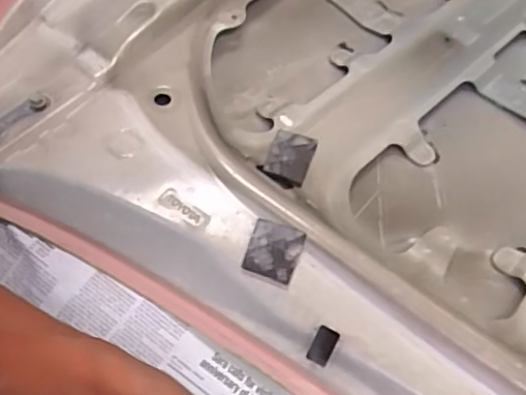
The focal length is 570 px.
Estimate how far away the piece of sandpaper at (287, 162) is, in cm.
56.8
